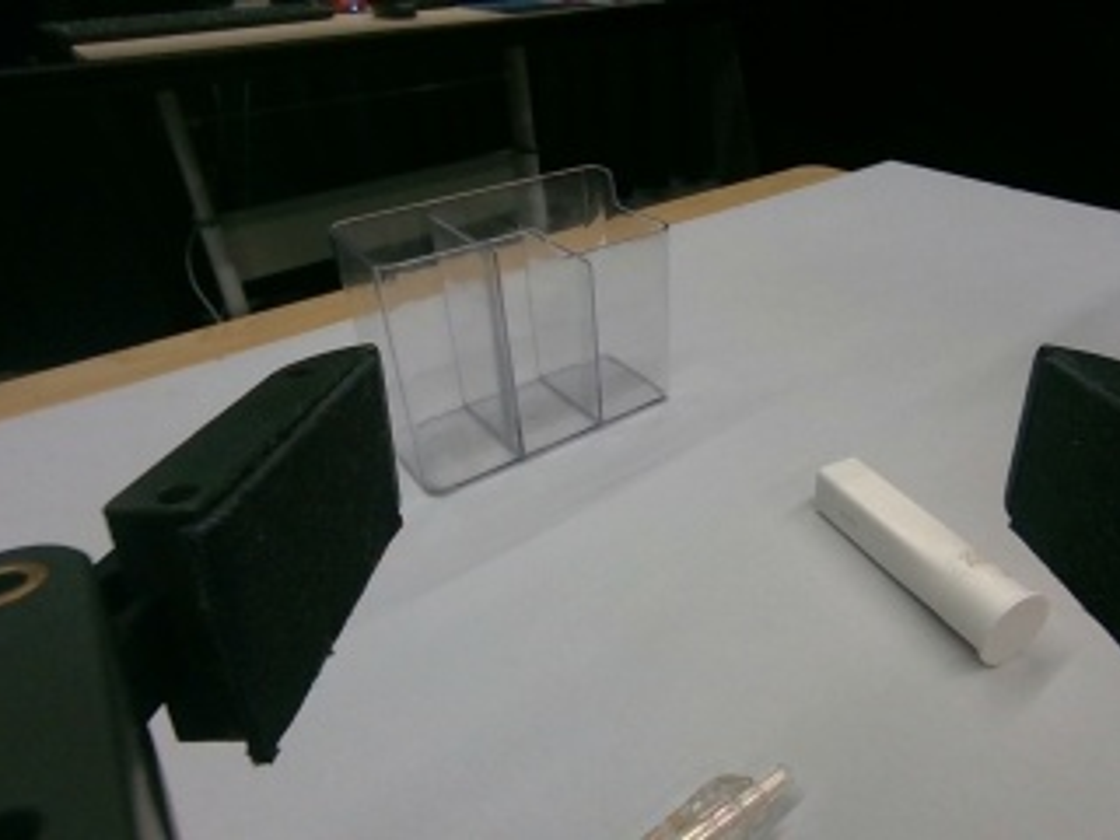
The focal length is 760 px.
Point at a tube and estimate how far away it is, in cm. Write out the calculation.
Location: (932, 558)
Opposite edges: (830, 465), (1027, 643)
Apparent size = sqrt((1027 - 830)^2 + (643 - 465)^2) = 266 px
Real size: about 9.1 cm
Distance from the camera = focal length * real size / apparent size = 760 * 9.1 / 266 = 26.0 cm
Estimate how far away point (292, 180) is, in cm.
171.7
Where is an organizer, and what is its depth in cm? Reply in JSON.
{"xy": [505, 341], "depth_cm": 30.2}
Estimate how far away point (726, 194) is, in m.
0.728
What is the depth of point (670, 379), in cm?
39.5
